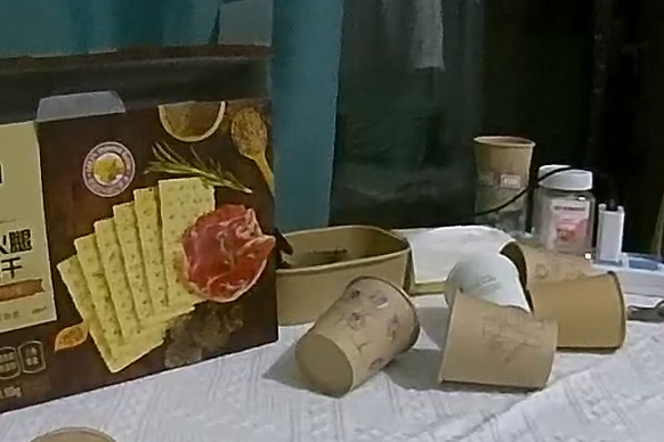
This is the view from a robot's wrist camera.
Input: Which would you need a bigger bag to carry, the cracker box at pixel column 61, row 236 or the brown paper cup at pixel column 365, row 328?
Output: the cracker box
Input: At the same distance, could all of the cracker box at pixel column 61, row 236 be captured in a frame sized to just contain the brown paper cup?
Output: no
